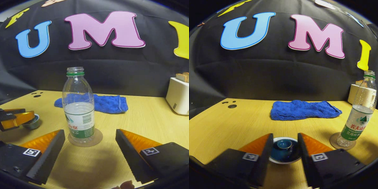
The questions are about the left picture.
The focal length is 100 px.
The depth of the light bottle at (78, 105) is 17.9 cm.
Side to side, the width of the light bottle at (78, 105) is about 6.4 cm.
